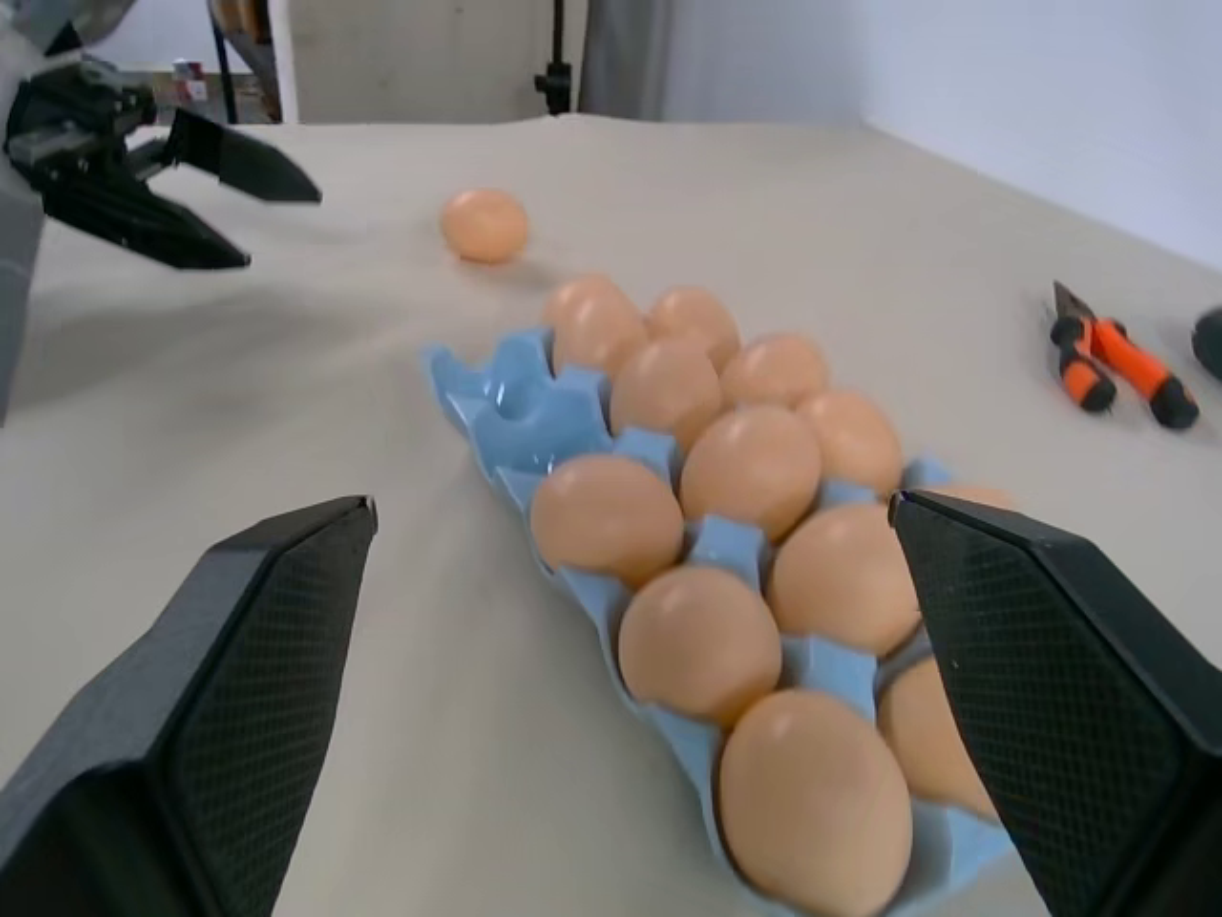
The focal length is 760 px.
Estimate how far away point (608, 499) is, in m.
0.22
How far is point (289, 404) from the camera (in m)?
0.31
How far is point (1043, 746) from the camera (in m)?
0.07
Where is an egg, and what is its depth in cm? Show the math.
Position in the image: (812, 793)
Endpoints: (718, 803), (909, 803)
Size in pixels = 909 − 718 = 191 px
Physical size ≈ 4.1 cm
Depth = focal length × physical size ÷ size in pixels = 760 × 4.1 ÷ 191 = 16.3 cm
